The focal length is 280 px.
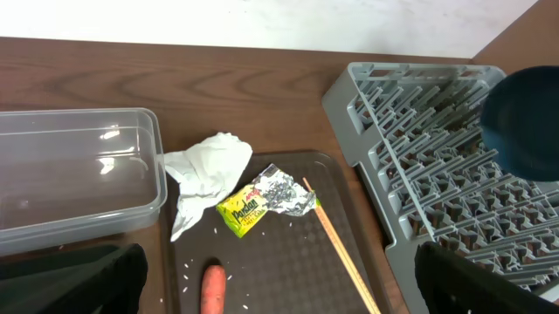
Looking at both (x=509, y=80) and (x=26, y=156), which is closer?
(x=26, y=156)

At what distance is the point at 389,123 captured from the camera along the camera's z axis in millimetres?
613

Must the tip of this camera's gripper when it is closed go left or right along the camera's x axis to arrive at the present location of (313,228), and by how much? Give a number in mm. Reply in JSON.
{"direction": "right", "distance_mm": 51}

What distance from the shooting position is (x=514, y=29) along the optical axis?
78.9cm

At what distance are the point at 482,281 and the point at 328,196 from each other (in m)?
0.422

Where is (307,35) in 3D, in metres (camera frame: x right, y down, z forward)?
(0.058, -0.267, 0.619)

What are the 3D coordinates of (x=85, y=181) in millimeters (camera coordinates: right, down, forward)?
(-261, 33, 374)

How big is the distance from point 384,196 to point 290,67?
13.18 inches

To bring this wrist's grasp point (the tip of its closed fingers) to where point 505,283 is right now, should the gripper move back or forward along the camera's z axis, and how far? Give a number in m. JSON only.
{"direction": "back", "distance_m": 0.030}

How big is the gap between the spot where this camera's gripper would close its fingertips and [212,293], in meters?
0.290

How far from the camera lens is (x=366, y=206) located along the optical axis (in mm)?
505

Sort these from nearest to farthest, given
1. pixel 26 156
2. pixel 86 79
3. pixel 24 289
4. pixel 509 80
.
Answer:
pixel 24 289 < pixel 26 156 < pixel 86 79 < pixel 509 80

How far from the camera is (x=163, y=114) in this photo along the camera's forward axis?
18.25 inches

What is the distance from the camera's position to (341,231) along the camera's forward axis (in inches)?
18.17

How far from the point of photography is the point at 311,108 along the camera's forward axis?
576mm

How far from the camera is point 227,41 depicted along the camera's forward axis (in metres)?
0.571

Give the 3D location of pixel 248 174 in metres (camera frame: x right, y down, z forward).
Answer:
(-0.053, 0.028, 0.456)

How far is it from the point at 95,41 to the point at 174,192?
0.314 m

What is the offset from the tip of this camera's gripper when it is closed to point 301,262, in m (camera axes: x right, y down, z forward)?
(0.031, 0.122, 0.321)

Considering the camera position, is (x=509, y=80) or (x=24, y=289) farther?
(x=509, y=80)

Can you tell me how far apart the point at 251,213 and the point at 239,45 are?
1.179 ft

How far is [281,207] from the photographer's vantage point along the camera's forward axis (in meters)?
0.436

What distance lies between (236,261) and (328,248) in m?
0.145

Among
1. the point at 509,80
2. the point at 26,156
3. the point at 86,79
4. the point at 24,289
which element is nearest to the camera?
the point at 24,289

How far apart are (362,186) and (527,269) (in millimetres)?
341

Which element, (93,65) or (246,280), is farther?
(93,65)

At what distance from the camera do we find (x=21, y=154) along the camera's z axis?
1.138ft
